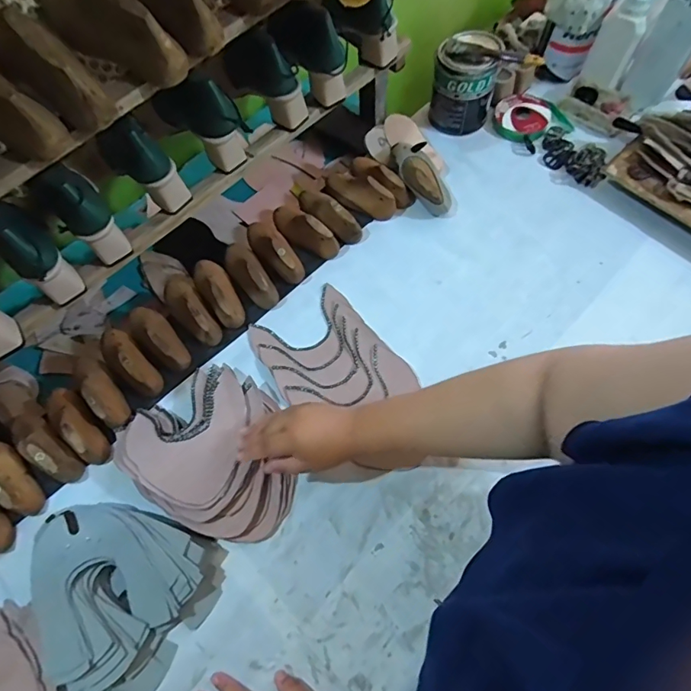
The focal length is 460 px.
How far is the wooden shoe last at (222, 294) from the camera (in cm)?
73.0
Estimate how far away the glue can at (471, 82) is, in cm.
80.3
